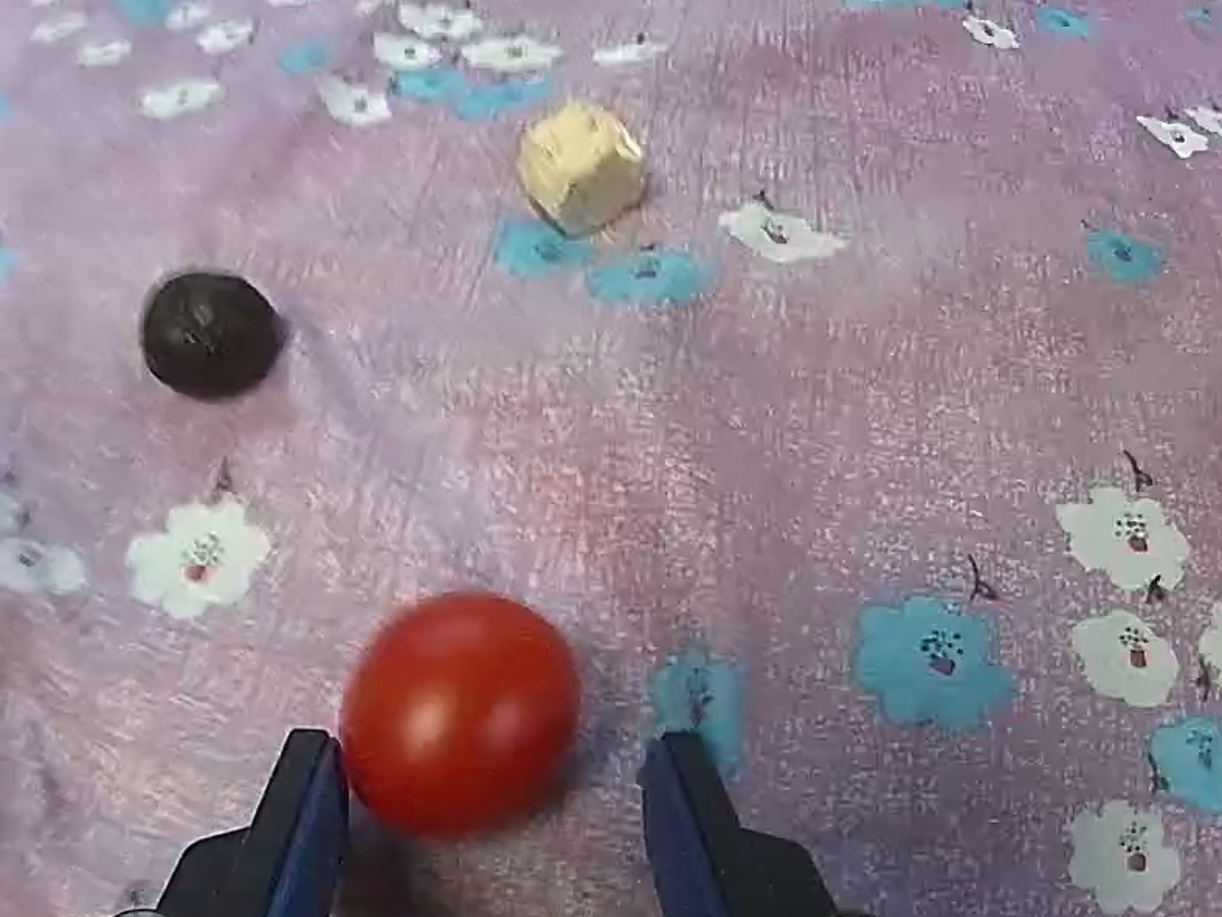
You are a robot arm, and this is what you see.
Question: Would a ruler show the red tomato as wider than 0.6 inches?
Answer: Yes

